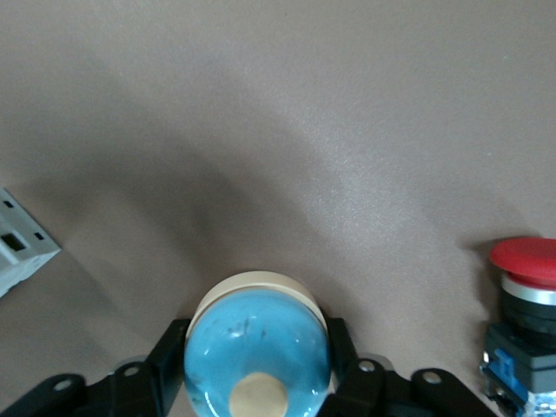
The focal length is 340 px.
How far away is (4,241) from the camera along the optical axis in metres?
0.119

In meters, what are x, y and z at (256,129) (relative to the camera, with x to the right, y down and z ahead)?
(-0.010, -0.034, 0.141)

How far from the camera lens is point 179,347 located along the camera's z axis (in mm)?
136

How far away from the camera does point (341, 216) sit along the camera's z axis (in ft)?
0.483

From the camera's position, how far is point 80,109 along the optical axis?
0.450ft

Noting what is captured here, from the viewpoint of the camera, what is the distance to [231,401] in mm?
112

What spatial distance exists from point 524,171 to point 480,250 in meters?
0.040

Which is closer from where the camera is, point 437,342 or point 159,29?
point 159,29

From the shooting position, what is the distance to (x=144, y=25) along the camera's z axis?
5.29 inches

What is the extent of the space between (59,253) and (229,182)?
0.080 metres

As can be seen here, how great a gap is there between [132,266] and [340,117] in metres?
0.110

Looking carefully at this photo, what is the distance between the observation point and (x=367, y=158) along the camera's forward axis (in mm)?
145

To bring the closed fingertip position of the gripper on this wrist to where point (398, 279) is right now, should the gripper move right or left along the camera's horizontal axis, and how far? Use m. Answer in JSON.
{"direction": "right", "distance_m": 0.064}

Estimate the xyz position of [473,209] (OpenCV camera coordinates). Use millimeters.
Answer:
(87, 0, 149)

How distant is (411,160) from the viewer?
5.73 inches

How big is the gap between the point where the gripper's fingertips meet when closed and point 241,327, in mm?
47

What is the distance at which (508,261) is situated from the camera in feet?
0.434

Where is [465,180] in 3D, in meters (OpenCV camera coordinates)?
(0.082, -0.013, 0.147)

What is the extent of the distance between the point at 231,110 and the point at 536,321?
14.7 cm

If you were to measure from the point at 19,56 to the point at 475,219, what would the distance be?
20.4 cm

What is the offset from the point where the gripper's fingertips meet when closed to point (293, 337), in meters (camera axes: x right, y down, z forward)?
(0.016, -0.014, -0.042)

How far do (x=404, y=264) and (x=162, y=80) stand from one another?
0.428ft
